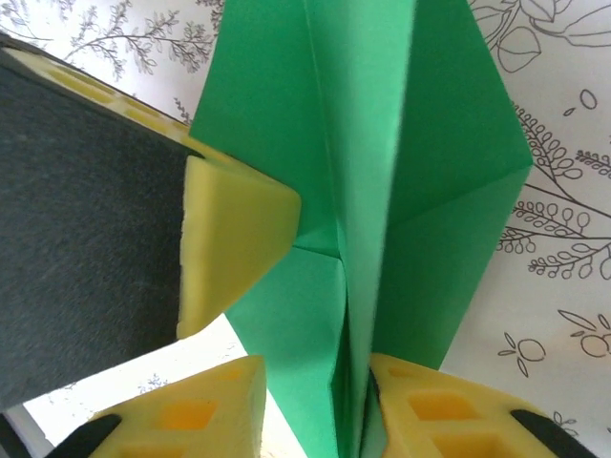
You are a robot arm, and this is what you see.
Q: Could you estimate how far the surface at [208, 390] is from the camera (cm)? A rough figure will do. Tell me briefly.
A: Measured from the camera, the surface at [208, 390] is 7 cm away.
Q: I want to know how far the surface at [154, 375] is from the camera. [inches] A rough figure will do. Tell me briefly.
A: The surface at [154, 375] sits 7 in from the camera.
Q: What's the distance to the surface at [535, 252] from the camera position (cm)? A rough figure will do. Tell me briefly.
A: The surface at [535, 252] has a depth from the camera of 9 cm.
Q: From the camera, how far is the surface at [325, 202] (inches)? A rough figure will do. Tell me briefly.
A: The surface at [325, 202] sits 4 in from the camera.
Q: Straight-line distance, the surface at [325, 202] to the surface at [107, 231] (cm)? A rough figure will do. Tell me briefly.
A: The distance from the surface at [325, 202] to the surface at [107, 231] is 5 cm.
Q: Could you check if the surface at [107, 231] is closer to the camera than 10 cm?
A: Yes.
